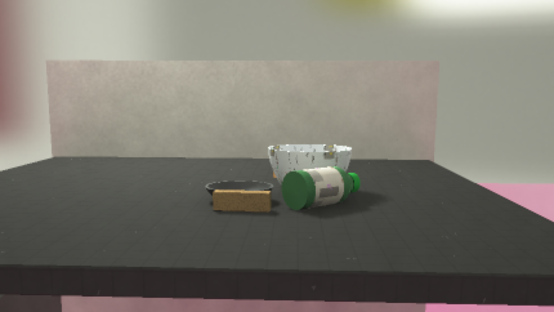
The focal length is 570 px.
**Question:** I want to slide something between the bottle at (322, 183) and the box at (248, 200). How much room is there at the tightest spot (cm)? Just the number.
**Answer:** 2.5

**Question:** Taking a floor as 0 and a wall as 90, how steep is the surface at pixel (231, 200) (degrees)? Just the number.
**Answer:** 90

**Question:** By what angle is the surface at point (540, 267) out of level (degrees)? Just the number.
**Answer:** 0

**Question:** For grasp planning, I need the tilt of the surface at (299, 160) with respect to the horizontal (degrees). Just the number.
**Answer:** 80

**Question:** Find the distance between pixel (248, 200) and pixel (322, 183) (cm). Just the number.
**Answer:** 10.6

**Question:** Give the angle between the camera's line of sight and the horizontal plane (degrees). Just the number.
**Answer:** 6

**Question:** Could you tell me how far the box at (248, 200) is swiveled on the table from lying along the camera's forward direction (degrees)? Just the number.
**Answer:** 84

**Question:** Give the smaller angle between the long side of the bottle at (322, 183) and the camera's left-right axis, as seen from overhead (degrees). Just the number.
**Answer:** 40

